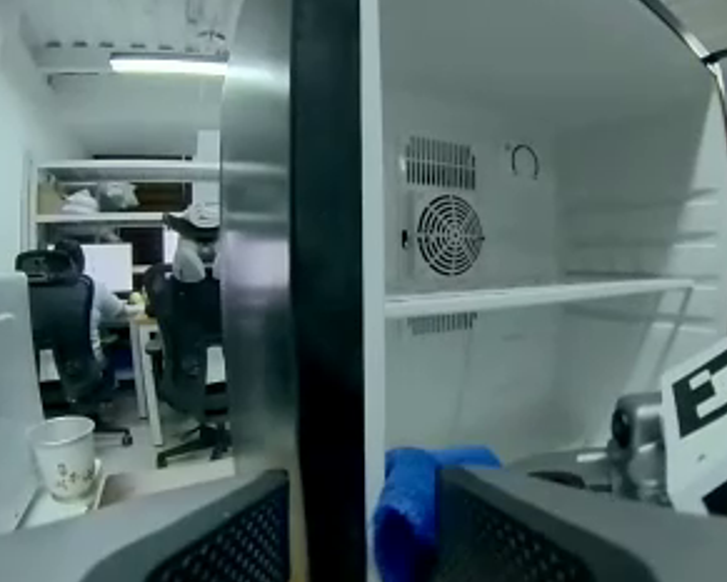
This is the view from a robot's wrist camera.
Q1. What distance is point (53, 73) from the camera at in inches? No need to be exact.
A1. The camera sees point (53, 73) at a depth of 96 inches.

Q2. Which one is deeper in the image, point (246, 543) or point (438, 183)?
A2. When point (438, 183) and point (246, 543) are compared by camera distance, the farther is point (438, 183).

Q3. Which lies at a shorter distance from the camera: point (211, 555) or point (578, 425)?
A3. Measured from the camera, the closer of point (211, 555) and point (578, 425) is point (211, 555).

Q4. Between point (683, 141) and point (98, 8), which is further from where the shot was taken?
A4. When point (98, 8) and point (683, 141) are compared by camera distance, the farther is point (98, 8).

